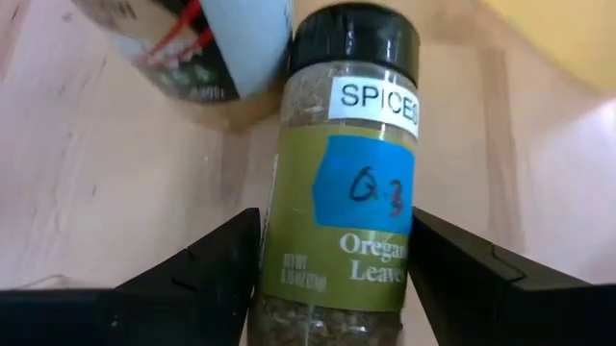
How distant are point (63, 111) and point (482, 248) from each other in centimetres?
16.2

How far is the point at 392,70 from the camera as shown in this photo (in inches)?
3.31

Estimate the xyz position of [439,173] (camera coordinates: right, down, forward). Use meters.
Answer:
(0.053, 0.001, 0.126)

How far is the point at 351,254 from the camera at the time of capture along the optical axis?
0.08 m

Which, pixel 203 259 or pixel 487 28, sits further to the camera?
pixel 487 28

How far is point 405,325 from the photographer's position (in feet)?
0.37

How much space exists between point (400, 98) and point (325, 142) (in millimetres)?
24

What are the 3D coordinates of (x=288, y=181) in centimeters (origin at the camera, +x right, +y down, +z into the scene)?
(-0.5, 0.3, 8.5)

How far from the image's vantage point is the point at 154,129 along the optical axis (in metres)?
0.13

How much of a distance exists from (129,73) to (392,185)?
0.12 metres

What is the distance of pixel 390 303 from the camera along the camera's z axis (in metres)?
0.08

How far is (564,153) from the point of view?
0.13 meters

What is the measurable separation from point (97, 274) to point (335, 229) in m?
0.10

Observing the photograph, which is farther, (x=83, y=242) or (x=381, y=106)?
(x=83, y=242)

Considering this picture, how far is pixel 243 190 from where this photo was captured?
12.4 cm

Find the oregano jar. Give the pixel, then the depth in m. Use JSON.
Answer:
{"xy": [347, 183], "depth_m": 0.079}

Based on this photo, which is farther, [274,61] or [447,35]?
[447,35]

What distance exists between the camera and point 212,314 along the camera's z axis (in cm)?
6.5
